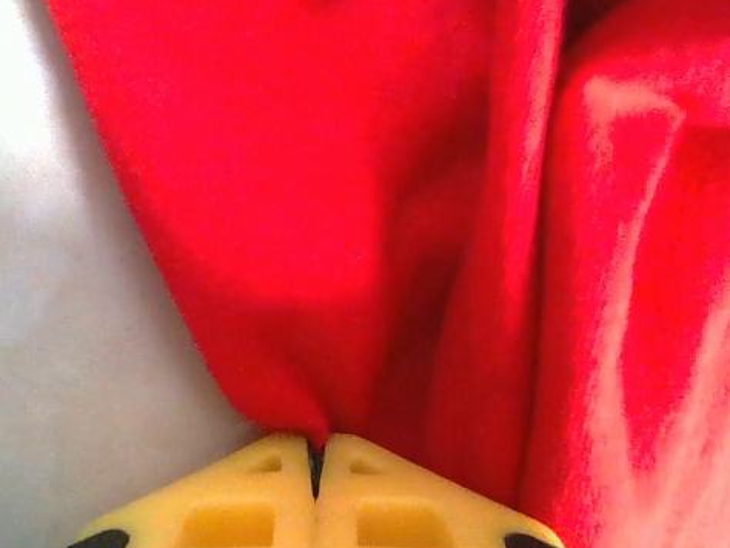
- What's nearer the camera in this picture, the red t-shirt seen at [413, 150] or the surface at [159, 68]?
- The surface at [159, 68].
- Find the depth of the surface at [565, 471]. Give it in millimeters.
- 86 mm.
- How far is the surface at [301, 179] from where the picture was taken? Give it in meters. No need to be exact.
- 0.08 m.
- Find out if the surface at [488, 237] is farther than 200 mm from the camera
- No.
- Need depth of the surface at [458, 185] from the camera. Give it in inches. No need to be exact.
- 4 in.
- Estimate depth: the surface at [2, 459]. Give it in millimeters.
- 63 mm.
